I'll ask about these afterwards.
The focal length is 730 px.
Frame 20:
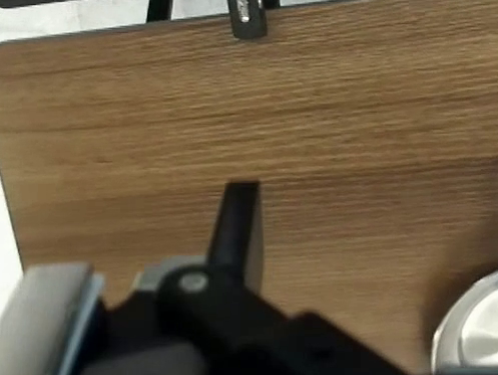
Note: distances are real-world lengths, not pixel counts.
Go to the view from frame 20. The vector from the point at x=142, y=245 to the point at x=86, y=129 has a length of 8cm.
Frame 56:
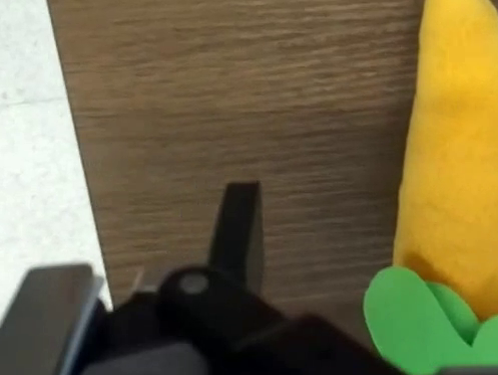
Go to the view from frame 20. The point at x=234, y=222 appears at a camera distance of 14cm.
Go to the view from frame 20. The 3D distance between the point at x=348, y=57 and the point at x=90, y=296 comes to 34cm.
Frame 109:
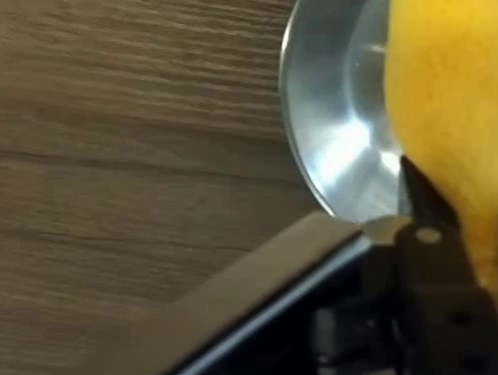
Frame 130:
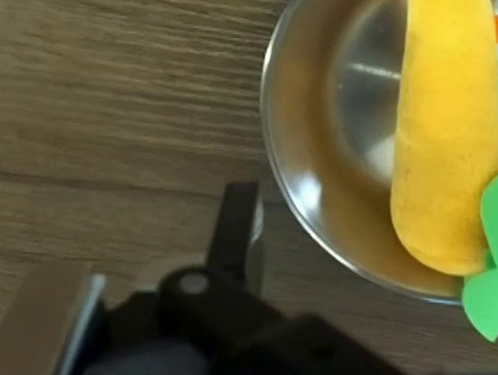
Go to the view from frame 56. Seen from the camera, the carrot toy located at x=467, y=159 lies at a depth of 18cm.
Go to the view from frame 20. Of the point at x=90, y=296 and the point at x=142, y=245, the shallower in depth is the point at x=90, y=296.
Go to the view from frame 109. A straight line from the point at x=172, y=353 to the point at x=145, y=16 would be 19cm long.
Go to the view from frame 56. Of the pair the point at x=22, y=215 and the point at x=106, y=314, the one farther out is the point at x=22, y=215.
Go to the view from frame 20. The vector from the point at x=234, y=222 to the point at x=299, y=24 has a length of 32cm.
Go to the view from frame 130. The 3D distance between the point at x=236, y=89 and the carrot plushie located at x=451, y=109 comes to 9cm.
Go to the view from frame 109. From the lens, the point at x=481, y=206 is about 14cm away.
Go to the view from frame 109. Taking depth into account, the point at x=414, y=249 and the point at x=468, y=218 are 2cm apart.
